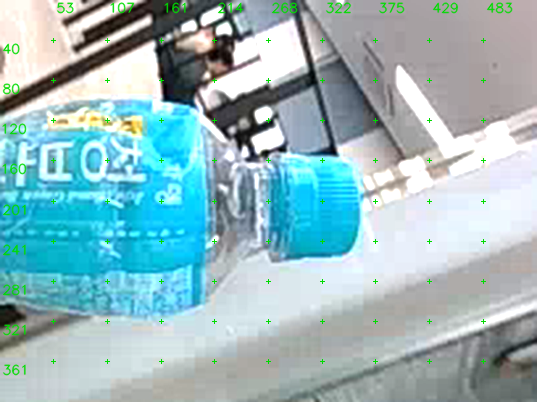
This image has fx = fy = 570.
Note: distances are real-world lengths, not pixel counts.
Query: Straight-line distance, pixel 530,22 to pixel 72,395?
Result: 336.4 centimetres
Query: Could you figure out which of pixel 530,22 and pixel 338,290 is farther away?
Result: Pixel 530,22
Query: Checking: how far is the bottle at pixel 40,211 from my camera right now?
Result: 11.1 centimetres
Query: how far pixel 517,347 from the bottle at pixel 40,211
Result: 35.1 centimetres
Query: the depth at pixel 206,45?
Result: 479.5 centimetres
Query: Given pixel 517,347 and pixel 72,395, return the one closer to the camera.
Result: Pixel 72,395
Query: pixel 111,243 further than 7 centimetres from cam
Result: Yes
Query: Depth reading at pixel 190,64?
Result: 470.7 centimetres
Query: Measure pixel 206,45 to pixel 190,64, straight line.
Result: 22.7 centimetres
